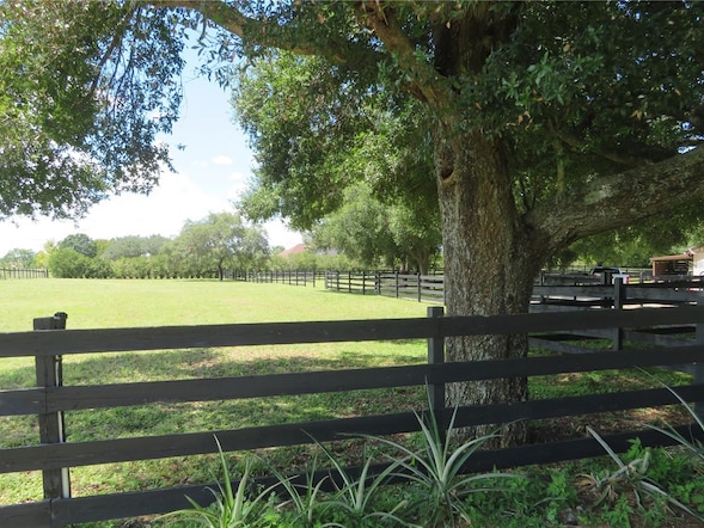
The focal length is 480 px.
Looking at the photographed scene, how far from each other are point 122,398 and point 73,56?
4.36 meters

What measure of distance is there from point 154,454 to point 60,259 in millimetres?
82259

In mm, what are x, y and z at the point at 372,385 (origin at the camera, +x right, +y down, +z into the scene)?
(144, 860, 3438)

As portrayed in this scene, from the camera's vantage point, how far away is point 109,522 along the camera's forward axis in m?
3.43

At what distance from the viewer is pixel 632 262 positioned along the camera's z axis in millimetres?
60868

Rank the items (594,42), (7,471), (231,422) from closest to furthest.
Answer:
(7,471) < (594,42) < (231,422)

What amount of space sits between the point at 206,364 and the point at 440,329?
6431 millimetres

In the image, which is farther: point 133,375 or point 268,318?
point 268,318

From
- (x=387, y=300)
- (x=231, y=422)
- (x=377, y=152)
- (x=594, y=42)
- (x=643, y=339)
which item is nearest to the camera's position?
(x=594, y=42)

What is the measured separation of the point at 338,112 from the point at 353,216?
2640 cm

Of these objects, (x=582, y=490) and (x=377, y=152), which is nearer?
(x=582, y=490)

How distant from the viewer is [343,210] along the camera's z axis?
113 feet

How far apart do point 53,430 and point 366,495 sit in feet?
6.37

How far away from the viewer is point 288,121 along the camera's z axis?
334 inches

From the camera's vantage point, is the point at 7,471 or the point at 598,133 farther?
the point at 598,133

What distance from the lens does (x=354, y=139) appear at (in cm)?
914

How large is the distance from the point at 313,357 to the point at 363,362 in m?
1.12

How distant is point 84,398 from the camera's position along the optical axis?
9.72 ft

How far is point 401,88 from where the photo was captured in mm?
4298

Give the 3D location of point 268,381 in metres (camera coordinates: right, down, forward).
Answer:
(-0.56, 0.79, 3.25)

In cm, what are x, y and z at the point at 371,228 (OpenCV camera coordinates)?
(134, -249, 3417)

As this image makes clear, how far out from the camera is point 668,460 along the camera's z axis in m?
3.21

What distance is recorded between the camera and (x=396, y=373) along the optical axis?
3484 mm
